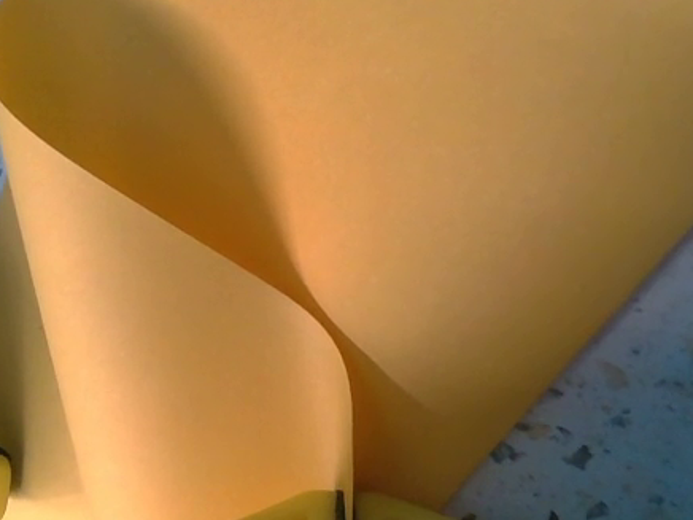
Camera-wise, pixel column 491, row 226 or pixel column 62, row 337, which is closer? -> pixel column 491, row 226
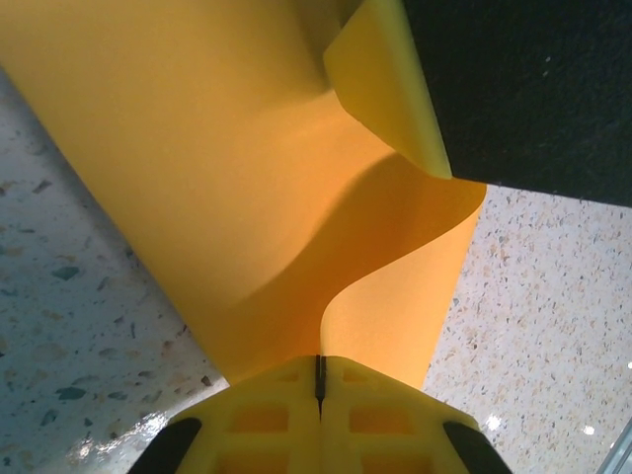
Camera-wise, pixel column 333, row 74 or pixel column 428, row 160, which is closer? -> pixel column 428, row 160
